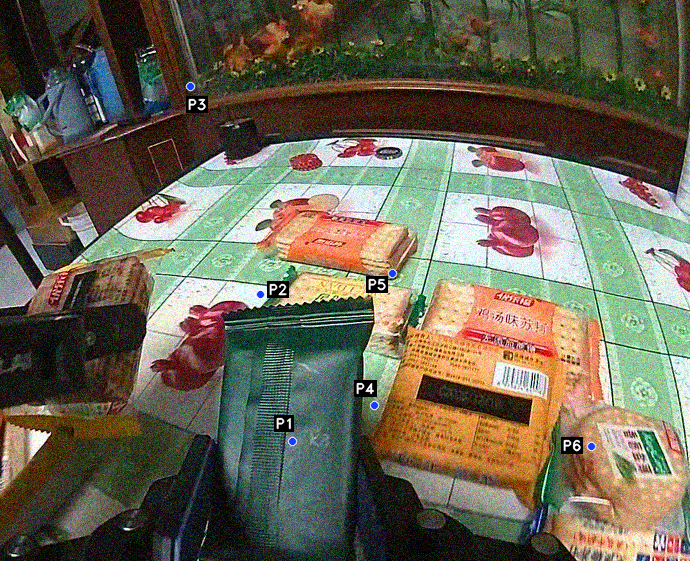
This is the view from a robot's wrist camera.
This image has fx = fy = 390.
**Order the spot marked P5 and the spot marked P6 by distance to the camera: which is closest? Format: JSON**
{"value": "spot marked P6"}

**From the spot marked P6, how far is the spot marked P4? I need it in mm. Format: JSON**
{"value_mm": 118}

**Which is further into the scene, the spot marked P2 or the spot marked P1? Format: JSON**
{"value": "spot marked P2"}

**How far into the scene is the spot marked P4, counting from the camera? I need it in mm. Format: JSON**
{"value_mm": 206}

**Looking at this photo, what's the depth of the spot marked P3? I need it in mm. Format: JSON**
{"value_mm": 1239}

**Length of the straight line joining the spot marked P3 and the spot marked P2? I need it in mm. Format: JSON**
{"value_mm": 1286}

